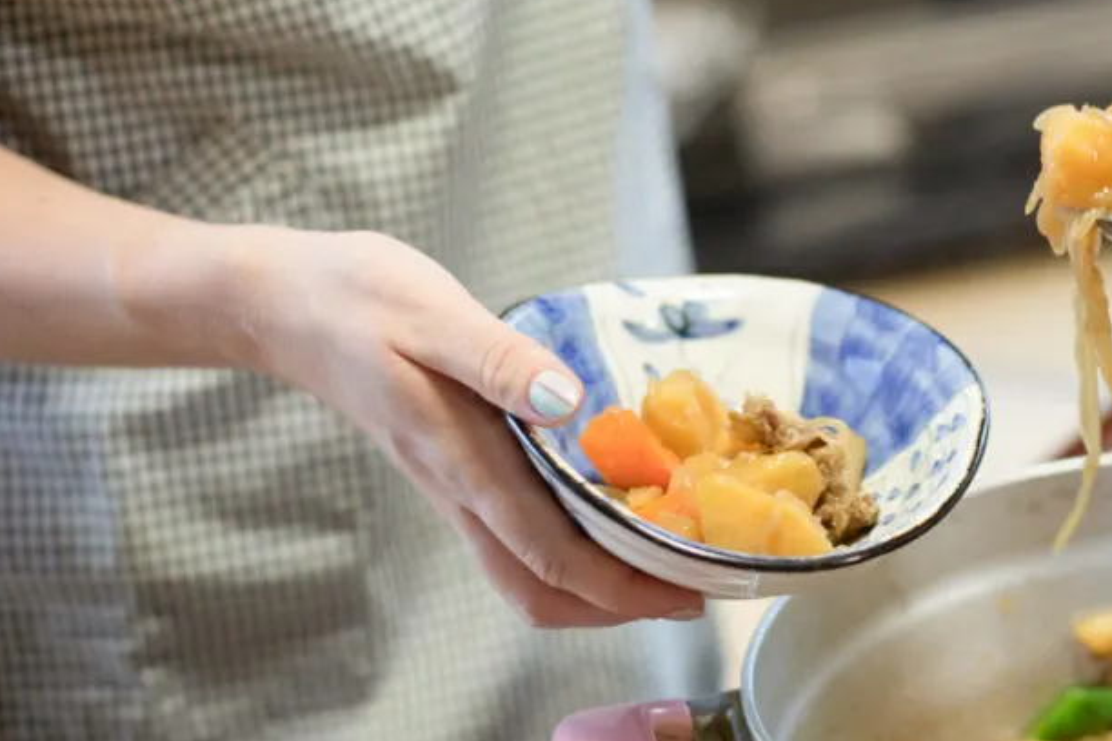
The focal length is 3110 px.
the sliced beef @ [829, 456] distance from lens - 38 in
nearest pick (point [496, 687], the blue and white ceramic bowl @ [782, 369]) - the blue and white ceramic bowl @ [782, 369]
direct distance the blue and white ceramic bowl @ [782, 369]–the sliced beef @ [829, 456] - 3 in
